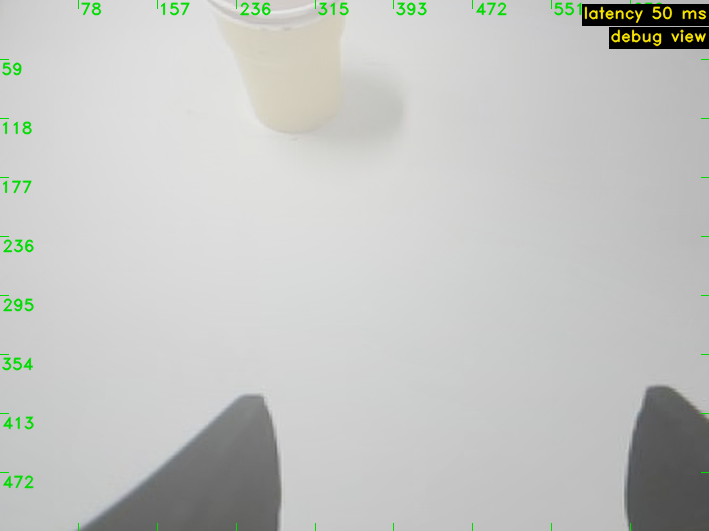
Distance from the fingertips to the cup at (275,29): 28 centimeters.
